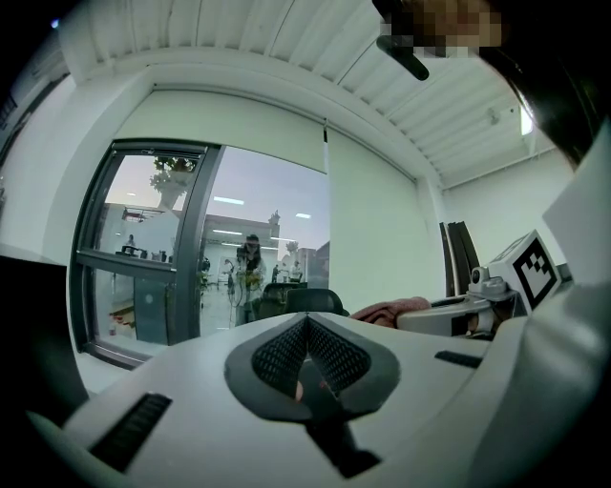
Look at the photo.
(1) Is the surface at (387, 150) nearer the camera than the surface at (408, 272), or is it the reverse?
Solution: The surface at (408, 272).
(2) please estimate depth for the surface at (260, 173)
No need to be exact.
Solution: ~0.9 metres.
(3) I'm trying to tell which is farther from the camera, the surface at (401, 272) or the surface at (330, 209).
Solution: The surface at (401, 272).
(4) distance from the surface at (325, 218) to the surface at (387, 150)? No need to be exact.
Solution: ~1.5 metres.
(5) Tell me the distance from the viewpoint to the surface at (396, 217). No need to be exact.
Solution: ~1.4 metres.
